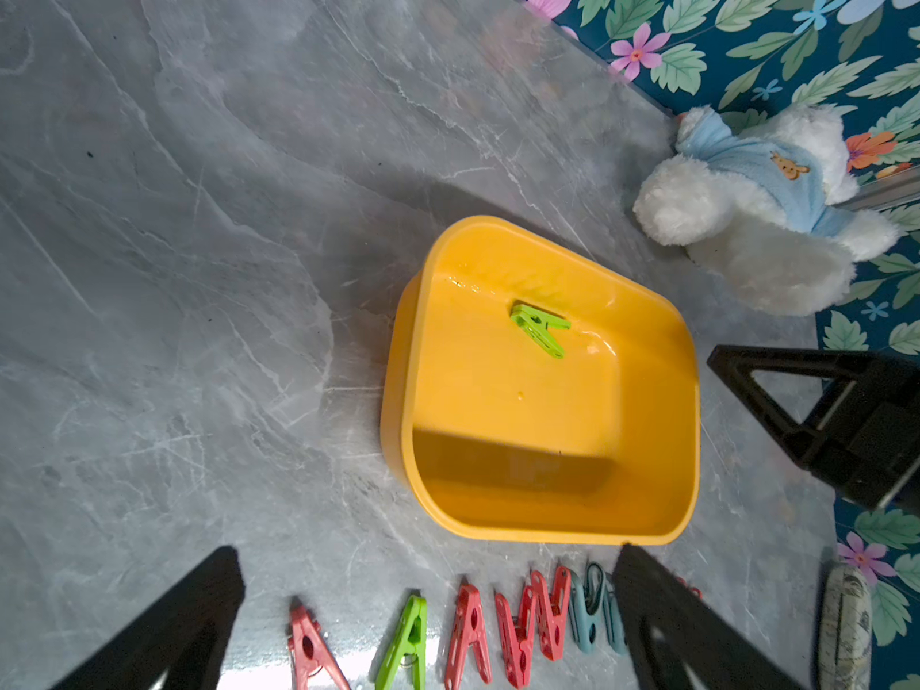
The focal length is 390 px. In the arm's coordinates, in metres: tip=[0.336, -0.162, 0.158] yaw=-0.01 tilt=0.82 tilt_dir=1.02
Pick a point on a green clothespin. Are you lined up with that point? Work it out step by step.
Green clothespin: at (409, 643)
Going straight down, the gripper lands at: (312, 491)
Offset right in the image ≈ 0.061 m
Offset up in the image ≈ -0.084 m
Image right, in the arm's axes = (cos(yaw), sin(yaw)) = (cos(-0.01), sin(-0.01)) = (1.000, -0.010)
Image up, in the arm's axes = (-sin(yaw), cos(yaw)) = (0.010, 1.000)
Move = offset right × image right + offset up × image up = 0.061 × (1.000, -0.010) + (-0.084) × (0.010, 1.000) = (0.060, -0.085) m
Goal = tip + move = (0.336, -0.162) + (0.060, -0.085) = (0.396, -0.247) m
Distance to move = √(0.060² + (-0.085)²) = 0.104 m
Lined up (within 0.02 m)? 0.104 ≥ 0.02, so no
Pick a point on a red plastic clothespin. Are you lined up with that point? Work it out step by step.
Red plastic clothespin: at (517, 636)
Going straight down, the gripper lands at: (312, 491)
Offset right in the image ≈ 0.143 m
Offset up in the image ≈ -0.099 m
Image right, in the arm's axes = (cos(yaw), sin(yaw)) = (cos(-0.01), sin(-0.01)) = (1.000, -0.010)
Image up, in the arm's axes = (-sin(yaw), cos(yaw)) = (0.010, 1.000)
Move = offset right × image right + offset up × image up = 0.143 × (1.000, -0.010) + (-0.099) × (0.010, 1.000) = (0.142, -0.100) m
Goal = tip + move = (0.336, -0.162) + (0.142, -0.100) = (0.478, -0.262) m
Distance to move = √(0.142² + (-0.100)²) = 0.174 m
Lined up (within 0.02 m)? 0.174 ≥ 0.02, so no
